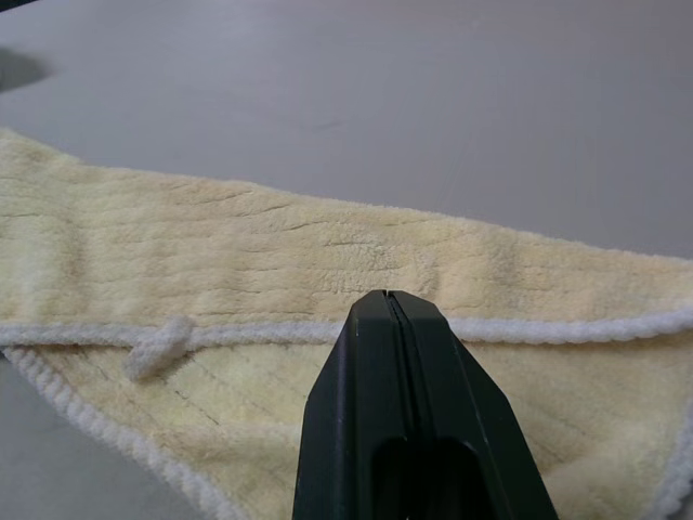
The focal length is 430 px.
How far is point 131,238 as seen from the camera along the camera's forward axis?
0.697 ft

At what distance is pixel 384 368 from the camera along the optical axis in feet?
0.219

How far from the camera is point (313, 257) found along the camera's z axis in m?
0.190

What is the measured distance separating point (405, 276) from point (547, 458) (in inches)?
3.16

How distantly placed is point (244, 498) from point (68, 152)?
27.9 centimetres

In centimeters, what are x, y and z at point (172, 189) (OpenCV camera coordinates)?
(-9.4, -4.0, 23.9)

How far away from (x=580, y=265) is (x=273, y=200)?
0.145 m

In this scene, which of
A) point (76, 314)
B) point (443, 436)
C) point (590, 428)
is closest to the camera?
point (443, 436)

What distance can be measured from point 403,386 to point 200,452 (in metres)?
0.101

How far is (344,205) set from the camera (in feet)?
0.703

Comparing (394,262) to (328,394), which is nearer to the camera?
(328,394)

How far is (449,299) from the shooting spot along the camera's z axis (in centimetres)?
16.4

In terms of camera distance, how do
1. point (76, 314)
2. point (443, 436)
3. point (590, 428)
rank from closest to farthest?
1. point (443, 436)
2. point (590, 428)
3. point (76, 314)

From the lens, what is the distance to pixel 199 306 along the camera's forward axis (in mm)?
175

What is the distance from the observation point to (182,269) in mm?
193

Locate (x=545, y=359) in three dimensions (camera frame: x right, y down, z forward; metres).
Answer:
(0.071, 0.034, 0.146)

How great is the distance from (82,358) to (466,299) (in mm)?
155

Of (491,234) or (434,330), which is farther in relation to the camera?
(491,234)

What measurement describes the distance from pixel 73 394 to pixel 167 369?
0.039 metres

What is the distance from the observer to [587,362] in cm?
14.4

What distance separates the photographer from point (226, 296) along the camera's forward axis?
0.178 metres

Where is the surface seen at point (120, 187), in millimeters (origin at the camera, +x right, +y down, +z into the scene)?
(-127, -42, 245)

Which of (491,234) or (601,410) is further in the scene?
(491,234)
